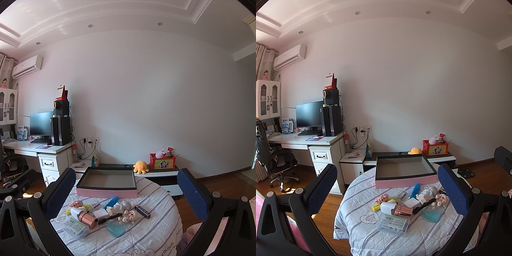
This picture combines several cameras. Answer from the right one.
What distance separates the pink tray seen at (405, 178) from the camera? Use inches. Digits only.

18.9

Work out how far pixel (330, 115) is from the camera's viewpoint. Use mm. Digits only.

1337

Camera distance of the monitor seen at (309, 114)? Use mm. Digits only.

1527

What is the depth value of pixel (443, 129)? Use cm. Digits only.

165.8

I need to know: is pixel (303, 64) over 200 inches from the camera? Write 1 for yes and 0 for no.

0

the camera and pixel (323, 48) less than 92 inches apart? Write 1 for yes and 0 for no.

1

